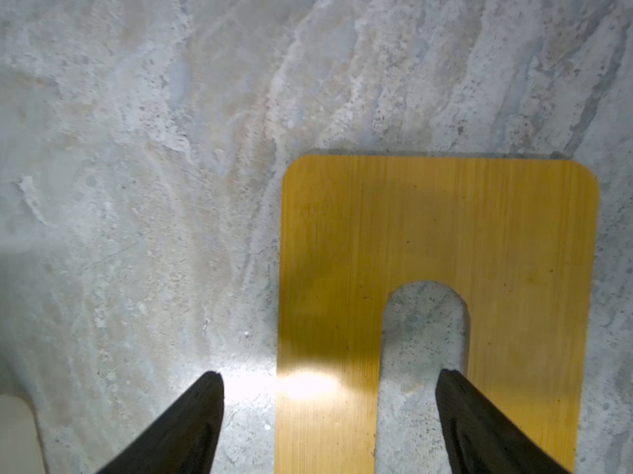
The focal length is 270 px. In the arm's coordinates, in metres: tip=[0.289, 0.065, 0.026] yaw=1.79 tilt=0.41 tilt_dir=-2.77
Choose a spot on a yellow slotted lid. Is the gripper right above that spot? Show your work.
Yellow slotted lid: pixel (433, 221)
Where the gripper would land: (331, 353)
Error right in the image: about 0.042 m
Error up in the image: about 0.055 m
Image right, in the arm's axes = (cos(yaw), sin(yaw)) = (cos(1.79), sin(1.79)) = (-0.217, 0.976)
Image up, in the arm's axes = (-sin(yaw), cos(yaw)) = (-0.976, -0.217)
Move = error right * image right + error up * image up = 0.042 * (-0.217, 0.976) + 0.055 * (-0.976, -0.217) = (-0.063, 0.029) m
Goal = tip + move = (0.289, 0.065) + (-0.063, 0.029) = (0.226, 0.094) m
Distance to move = sqrt((-0.063)^2 + 0.029^2) = 0.069 m
Lined up (within 0.02 m)? 0.069 >= 0.02, so no
